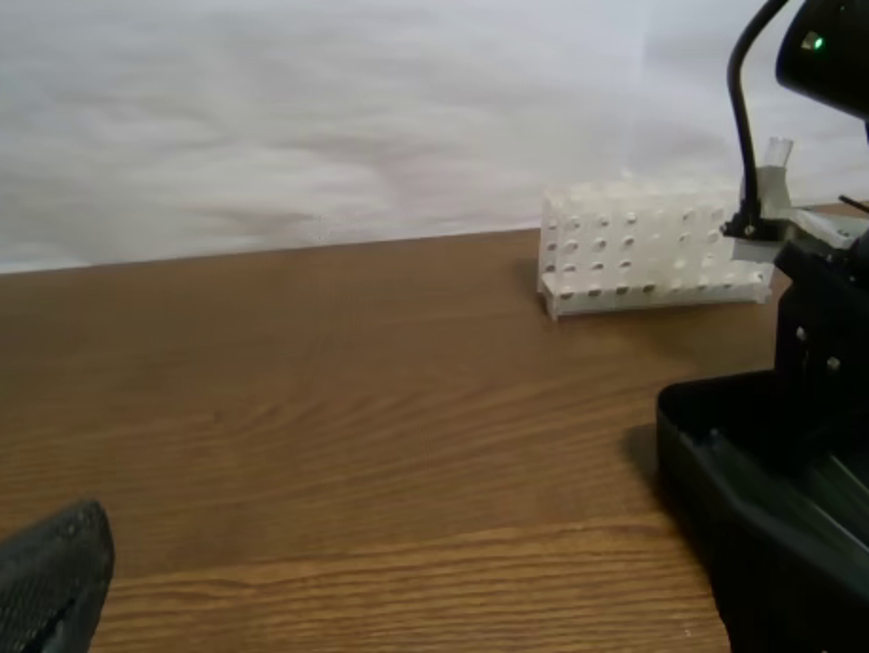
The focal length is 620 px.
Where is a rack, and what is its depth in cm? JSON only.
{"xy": [646, 251], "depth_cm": 47.2}
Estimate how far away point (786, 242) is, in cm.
31.9
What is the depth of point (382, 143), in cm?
59.2
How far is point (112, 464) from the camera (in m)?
0.373
